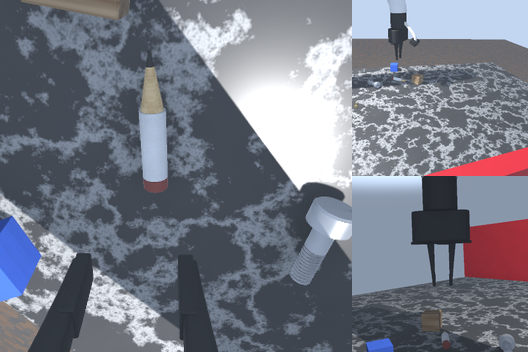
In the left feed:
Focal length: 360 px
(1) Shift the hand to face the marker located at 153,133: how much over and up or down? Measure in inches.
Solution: Right 0.1 inches, up 0.3 inches
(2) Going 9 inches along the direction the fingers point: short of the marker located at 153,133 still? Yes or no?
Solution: No
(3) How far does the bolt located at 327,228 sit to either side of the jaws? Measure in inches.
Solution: Right 4.5 inches
